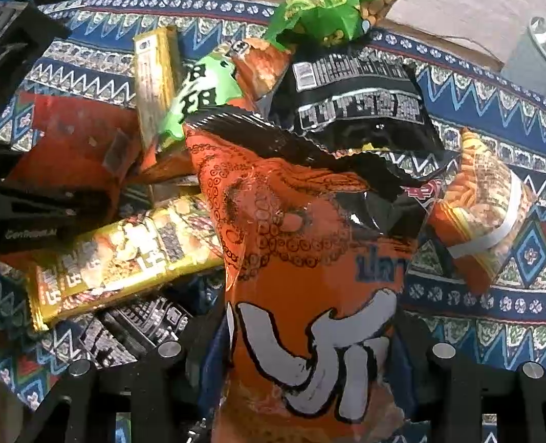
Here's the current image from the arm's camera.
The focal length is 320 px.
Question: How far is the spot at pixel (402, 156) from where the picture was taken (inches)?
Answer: It's 8.7 inches away.

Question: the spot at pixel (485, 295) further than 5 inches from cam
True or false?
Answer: True.

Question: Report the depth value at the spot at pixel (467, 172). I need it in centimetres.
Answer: 18.1 centimetres, roughly.

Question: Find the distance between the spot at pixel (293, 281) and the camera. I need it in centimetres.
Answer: About 8.7 centimetres from the camera.

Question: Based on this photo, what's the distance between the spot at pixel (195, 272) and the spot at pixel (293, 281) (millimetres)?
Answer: 77 millimetres

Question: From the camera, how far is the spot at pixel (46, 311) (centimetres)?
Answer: Around 13.7 centimetres.

